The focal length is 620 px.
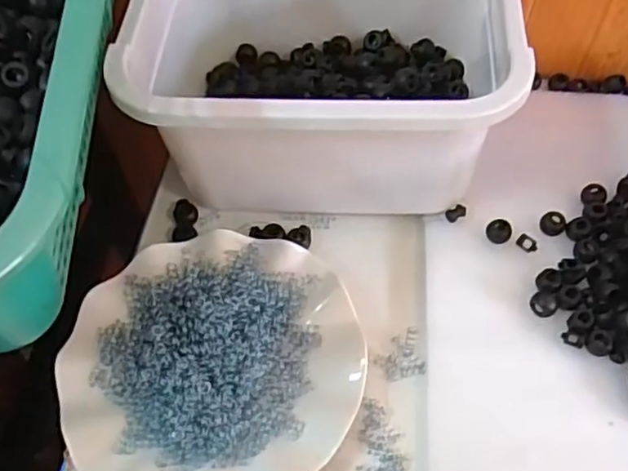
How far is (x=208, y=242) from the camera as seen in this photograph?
0.435 m

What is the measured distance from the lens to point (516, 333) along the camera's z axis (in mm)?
398

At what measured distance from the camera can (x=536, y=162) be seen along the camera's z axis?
18.80 inches

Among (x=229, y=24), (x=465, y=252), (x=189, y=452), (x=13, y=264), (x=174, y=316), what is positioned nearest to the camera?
(x=13, y=264)

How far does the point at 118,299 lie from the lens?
0.410 meters

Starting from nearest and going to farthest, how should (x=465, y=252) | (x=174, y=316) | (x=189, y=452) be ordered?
(x=189, y=452), (x=174, y=316), (x=465, y=252)

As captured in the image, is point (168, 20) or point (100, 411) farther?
point (168, 20)

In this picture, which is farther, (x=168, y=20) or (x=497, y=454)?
(x=168, y=20)

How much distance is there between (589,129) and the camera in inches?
19.79

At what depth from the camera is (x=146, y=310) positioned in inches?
15.75

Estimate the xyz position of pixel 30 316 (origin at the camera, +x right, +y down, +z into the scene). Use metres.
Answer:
(-0.132, 0.039, 0.292)

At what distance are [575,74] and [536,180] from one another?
139mm

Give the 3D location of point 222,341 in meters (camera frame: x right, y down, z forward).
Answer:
(-0.056, 0.066, 0.374)

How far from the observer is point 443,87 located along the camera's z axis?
47.1cm

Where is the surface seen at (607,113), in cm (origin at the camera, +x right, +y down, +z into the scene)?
(24.2, -9.9, 51.3)

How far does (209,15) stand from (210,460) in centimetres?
33.2

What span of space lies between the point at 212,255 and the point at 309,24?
8.35 inches

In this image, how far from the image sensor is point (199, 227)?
0.462 m

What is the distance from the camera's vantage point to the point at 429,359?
0.393m

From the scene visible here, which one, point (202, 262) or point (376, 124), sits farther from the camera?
point (202, 262)

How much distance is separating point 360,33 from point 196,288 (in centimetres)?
25.3

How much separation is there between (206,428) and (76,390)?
84 millimetres

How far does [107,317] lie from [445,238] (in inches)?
9.36
